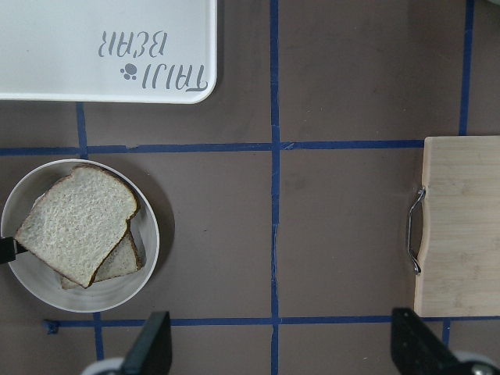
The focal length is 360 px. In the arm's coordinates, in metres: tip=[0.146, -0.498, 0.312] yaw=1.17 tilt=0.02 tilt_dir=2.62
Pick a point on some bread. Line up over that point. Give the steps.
Bread: at (79, 222)
Where the gripper would land: (261, 209)
Offset right in the picture ≈ -0.221 m
Offset up in the picture ≈ -0.004 m
Picture right, in the arm's axes = (cos(yaw), sin(yaw)) = (cos(1.17), sin(1.17)) = (0.390, 0.921)
Picture up, in the arm's axes = (-sin(yaw), cos(yaw)) = (-0.921, 0.390)
Move = offset right × picture right + offset up × picture up = -0.221 × (0.390, 0.921) + (-0.004) × (-0.921, 0.390) = (-0.083, -0.205) m
Target = tip + move = (0.146, -0.498) + (-0.083, -0.205) = (0.063, -0.703) m
Length of the move = √((-0.083)² + (-0.205)²) = 0.221 m
Lined up before the move (within 0.02 m)? 0.221 ≥ 0.02, so no
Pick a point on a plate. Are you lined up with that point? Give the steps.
Plate: at (105, 294)
Where the gripper would land: (261, 209)
Offset right in the picture ≈ -0.208 m
Offset up in the picture ≈ -0.107 m
Picture right, in the arm's axes = (cos(yaw), sin(yaw)) = (cos(1.17), sin(1.17)) = (0.390, 0.921)
Picture up, in the arm's axes = (-sin(yaw), cos(yaw)) = (-0.921, 0.390)
Move = offset right × picture right + offset up × picture up = -0.208 × (0.390, 0.921) + (-0.107) × (-0.921, 0.390) = (0.017, -0.233) m
Target = tip + move = (0.146, -0.498) + (0.017, -0.233) = (0.163, -0.731) m
Length of the move = √(0.017² + (-0.233)²) = 0.234 m
Lined up (within 0.02 m)? 0.234 ≥ 0.02, so no
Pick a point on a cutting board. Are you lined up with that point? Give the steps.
Cutting board: at (457, 284)
Where the gripper would land: (261, 209)
Offset right in the picture ≈ 0.255 m
Offset up in the picture ≈ -0.104 m
Picture right, in the arm's axes = (cos(yaw), sin(yaw)) = (cos(1.17), sin(1.17)) = (0.390, 0.921)
Picture up, in the arm's axes = (-sin(yaw), cos(yaw)) = (-0.921, 0.390)
Move = offset right × picture right + offset up × picture up = 0.255 × (0.390, 0.921) + (-0.104) × (-0.921, 0.390) = (0.195, 0.194) m
Target = tip + move = (0.146, -0.498) + (0.195, 0.194) = (0.341, -0.304) m
Length of the move = √(0.195² + 0.194²) = 0.275 m
Lined up (within 0.02 m)? 0.275 ≥ 0.02, so no
